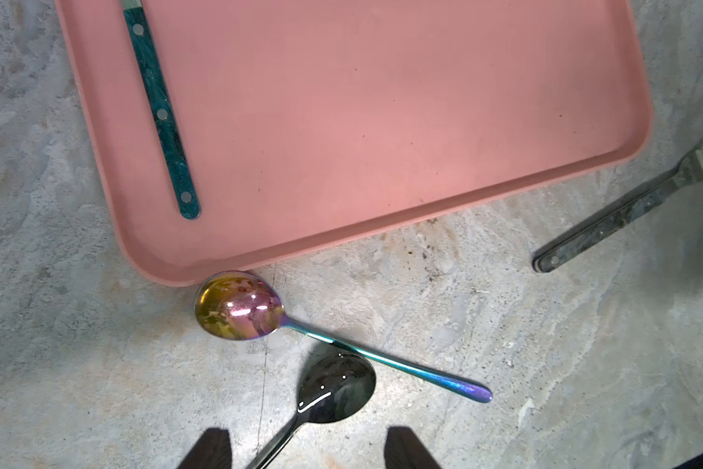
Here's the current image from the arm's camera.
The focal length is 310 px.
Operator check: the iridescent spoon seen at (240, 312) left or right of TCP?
Left.
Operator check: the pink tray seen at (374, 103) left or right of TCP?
Right.
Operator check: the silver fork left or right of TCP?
Right.
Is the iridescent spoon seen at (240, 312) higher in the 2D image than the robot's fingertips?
Yes.
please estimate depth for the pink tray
~21.3 cm.
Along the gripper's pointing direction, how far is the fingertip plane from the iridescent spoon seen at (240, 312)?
~8.3 cm.
